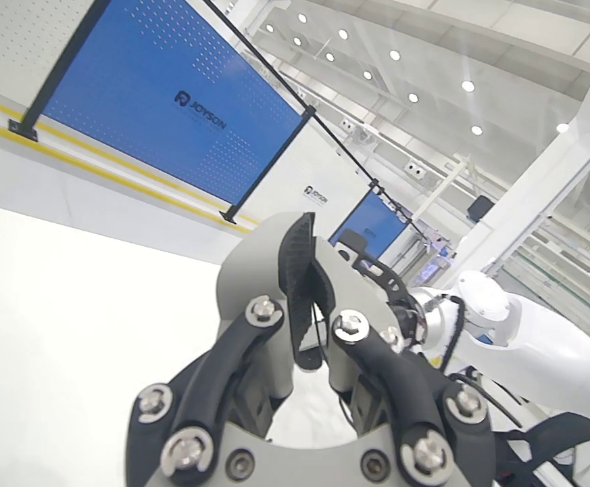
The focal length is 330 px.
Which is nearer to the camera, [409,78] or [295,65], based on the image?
[409,78]

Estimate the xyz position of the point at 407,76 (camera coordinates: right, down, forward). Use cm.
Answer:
(194.5, -289.8, 545.2)

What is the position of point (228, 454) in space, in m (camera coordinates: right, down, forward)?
(-0.013, 0.041, 0.062)

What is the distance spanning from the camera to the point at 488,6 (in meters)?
3.761

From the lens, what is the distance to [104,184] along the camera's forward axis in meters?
1.878

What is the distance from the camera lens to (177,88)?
1.945 metres

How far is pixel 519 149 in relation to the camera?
4.861m

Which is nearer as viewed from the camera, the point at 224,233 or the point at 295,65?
the point at 224,233

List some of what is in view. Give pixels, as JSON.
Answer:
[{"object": "dark strand", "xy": [314, 320]}]

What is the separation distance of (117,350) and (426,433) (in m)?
0.298

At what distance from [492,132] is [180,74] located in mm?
5091

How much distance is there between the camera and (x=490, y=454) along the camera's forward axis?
62 millimetres

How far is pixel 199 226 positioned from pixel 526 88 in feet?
15.184

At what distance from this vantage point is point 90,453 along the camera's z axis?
8.28 inches

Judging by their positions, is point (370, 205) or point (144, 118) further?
point (370, 205)

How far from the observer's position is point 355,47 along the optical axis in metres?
5.783

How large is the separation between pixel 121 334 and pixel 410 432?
0.311m

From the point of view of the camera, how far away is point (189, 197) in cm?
248.3
